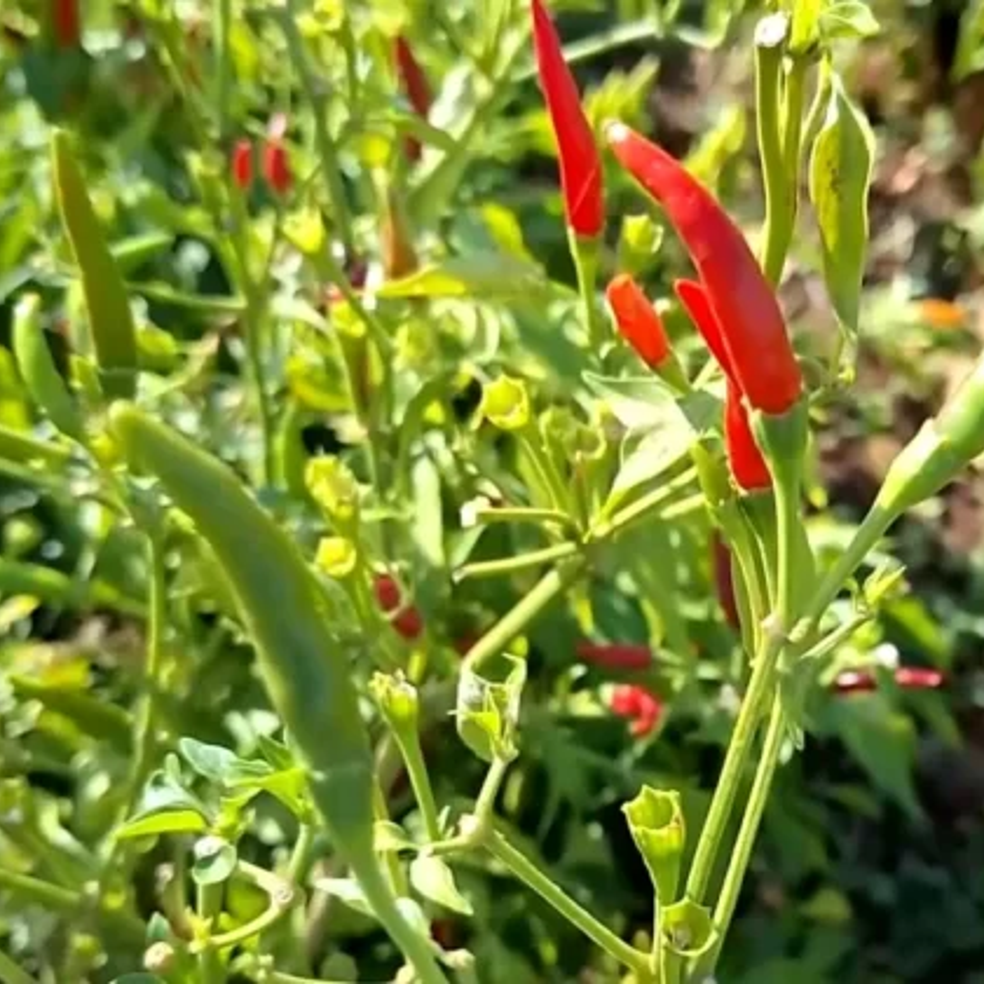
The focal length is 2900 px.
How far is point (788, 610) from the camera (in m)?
0.34
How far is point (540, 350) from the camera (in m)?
0.48
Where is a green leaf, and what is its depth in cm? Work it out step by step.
Position in the image: (472, 279)
Edges: (376, 291), (542, 275)
Span in the image = √((542 − 376)² + (291 − 275)²) = 167 px
True span ≈ 2.6 cm
Depth = focal length × true span ÷ span in the image = 2900 × 2.6 ÷ 167 = 45.1 cm
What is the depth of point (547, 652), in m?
0.56
